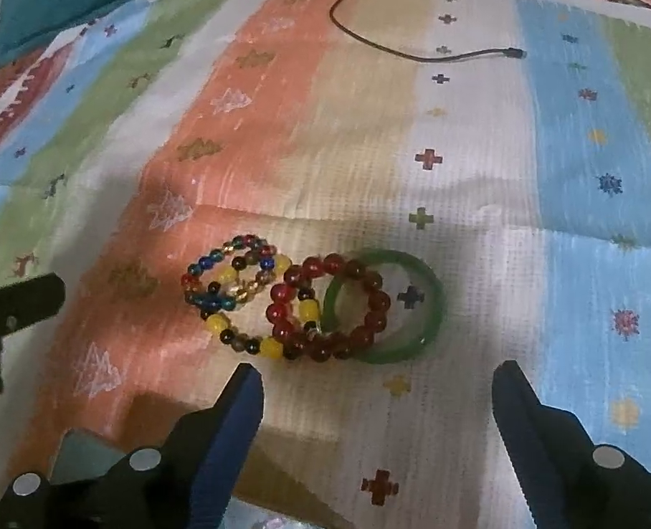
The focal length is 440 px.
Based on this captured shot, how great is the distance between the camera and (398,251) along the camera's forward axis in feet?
0.92

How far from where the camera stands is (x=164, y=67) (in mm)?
446

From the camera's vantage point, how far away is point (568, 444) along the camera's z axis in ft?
0.25

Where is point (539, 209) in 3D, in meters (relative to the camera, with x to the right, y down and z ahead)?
(0.147, -0.039, 0.278)

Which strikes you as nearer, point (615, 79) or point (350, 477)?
point (350, 477)

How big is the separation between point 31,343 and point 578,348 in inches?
14.73

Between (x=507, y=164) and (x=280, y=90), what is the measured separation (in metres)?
0.21

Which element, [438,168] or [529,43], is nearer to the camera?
[438,168]

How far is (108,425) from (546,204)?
0.33m

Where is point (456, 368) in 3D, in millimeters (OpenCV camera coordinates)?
(72, 59, 235)

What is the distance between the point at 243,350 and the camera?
10.29 inches

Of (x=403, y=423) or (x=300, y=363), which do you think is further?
(x=300, y=363)

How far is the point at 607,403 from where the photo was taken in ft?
0.68

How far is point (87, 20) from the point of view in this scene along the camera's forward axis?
56.6cm

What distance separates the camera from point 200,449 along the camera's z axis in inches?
3.30

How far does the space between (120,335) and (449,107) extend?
0.31 meters

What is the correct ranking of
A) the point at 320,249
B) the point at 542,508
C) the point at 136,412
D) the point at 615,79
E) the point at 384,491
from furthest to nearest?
the point at 615,79 → the point at 320,249 → the point at 136,412 → the point at 384,491 → the point at 542,508

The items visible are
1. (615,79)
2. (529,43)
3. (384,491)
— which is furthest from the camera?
(529,43)

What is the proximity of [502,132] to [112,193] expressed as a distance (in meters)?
0.33

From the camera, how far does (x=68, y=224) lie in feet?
1.10

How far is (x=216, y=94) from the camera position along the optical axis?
399 millimetres

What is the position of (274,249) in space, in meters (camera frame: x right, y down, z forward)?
(-0.035, -0.010, 0.296)

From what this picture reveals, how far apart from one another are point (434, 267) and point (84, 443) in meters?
0.22
